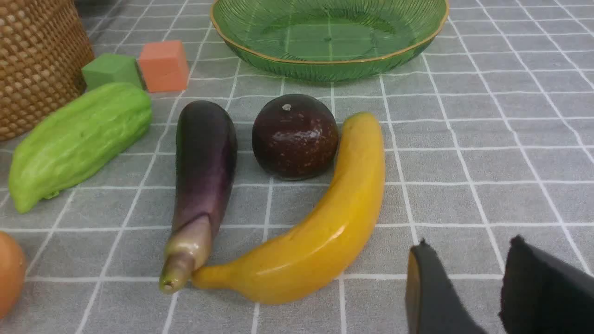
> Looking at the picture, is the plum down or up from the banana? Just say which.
up
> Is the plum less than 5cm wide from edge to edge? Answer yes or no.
no
